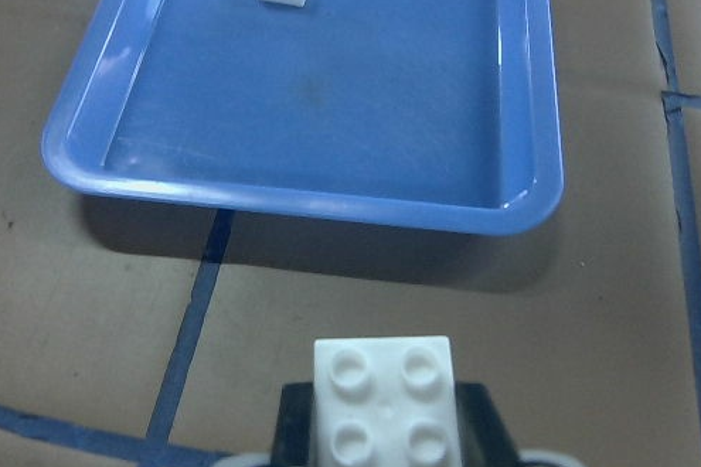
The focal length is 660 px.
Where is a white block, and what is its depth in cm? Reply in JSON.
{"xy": [384, 392], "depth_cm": 14.9}
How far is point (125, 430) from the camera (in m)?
0.287
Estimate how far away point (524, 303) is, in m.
0.318
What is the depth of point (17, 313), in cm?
31.7
